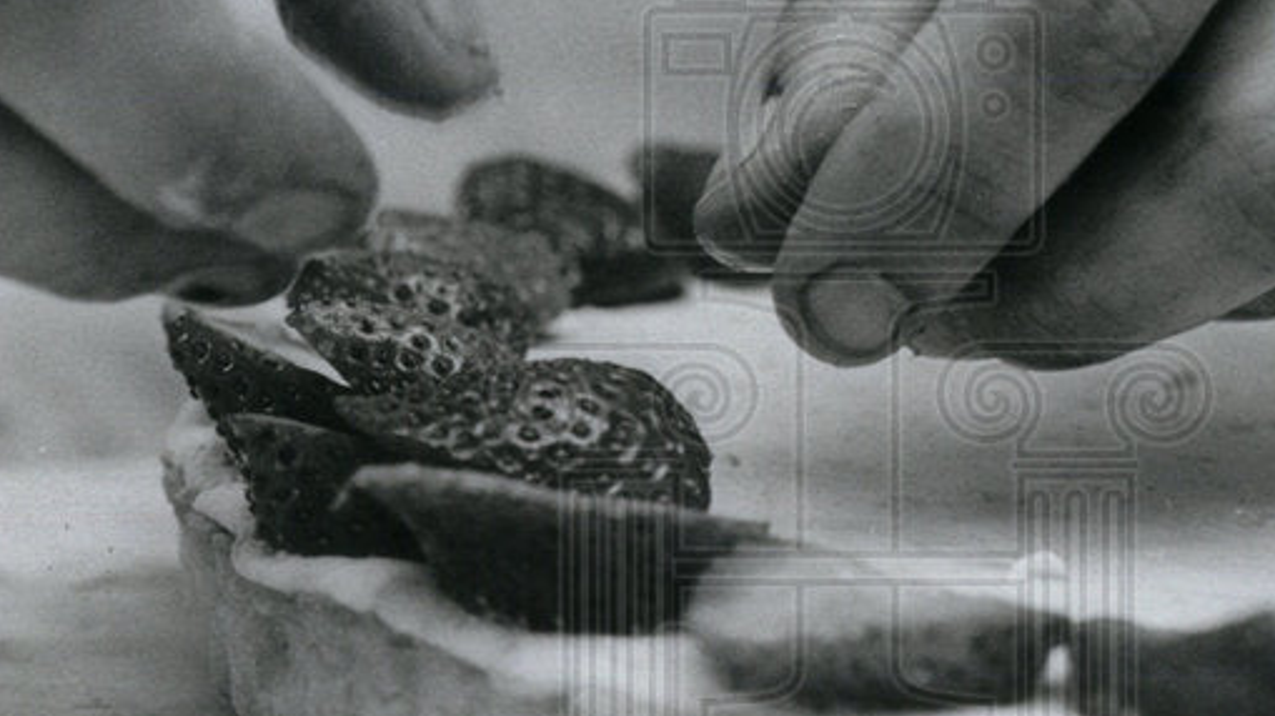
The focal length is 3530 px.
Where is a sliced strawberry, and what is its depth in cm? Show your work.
Pixel: (552, 549)
Endpoints: (346, 499), (762, 539)
Apparent span = √((762 − 346)² + (539 − 499)²) = 418 px
Real span ≈ 4.0 cm
Distance from the camera = focal length × real span ÷ apparent span = 3530 × 4.0 ÷ 418 = 33.8 cm
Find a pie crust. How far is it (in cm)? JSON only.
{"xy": [1206, 539], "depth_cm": 34.5}
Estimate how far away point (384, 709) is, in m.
0.339
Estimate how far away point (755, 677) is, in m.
0.337
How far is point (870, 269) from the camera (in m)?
0.344
